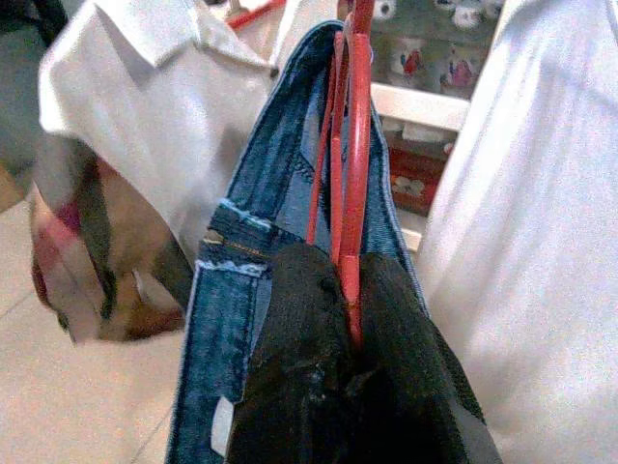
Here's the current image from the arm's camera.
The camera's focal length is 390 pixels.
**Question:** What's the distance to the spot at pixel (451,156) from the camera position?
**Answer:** 39.8 cm

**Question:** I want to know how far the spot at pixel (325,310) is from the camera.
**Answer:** 6.8 cm

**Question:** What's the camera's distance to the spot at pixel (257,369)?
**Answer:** 6.2 cm

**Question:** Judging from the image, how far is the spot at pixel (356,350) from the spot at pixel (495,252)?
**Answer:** 34.1 cm

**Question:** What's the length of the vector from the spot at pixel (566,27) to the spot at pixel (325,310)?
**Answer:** 29.9 cm

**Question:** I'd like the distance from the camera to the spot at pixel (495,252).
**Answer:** 36.5 cm

